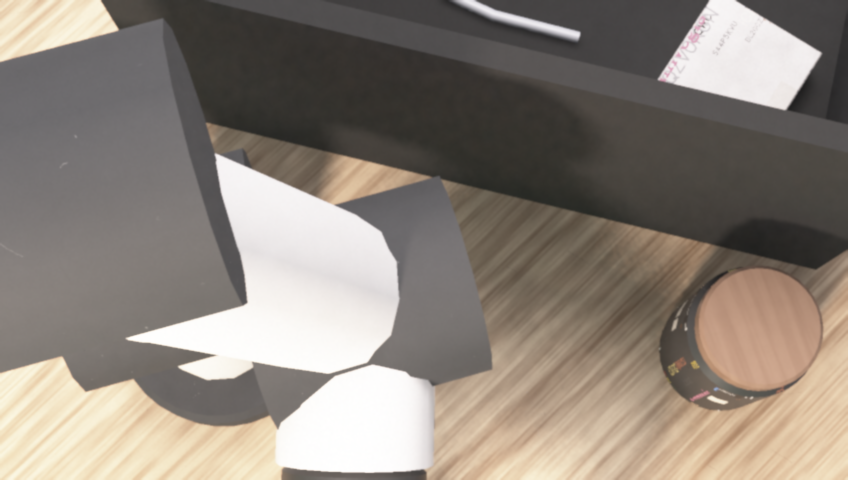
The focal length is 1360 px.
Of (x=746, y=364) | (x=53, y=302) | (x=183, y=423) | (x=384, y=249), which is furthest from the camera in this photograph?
(x=183, y=423)

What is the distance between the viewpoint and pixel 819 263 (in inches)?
31.29

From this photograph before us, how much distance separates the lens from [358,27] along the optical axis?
2.002 ft

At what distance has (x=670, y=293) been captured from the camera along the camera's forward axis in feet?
2.653

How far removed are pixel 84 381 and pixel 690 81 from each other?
15.77 inches

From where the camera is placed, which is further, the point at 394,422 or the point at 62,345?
the point at 394,422

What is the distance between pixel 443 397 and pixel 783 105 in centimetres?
26.3

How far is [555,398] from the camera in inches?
31.33

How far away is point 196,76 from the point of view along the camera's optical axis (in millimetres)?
737

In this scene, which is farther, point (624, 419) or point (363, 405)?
point (624, 419)

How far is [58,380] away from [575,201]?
32.0 cm

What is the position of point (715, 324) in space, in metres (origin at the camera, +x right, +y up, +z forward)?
(0.148, -0.043, 0.692)

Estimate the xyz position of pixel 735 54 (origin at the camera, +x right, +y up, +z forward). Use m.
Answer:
(0.184, 0.110, 0.805)

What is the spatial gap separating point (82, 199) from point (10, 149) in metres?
0.024

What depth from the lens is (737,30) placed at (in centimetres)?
80.8

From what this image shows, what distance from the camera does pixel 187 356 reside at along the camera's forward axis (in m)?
0.600

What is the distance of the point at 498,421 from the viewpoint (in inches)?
31.23
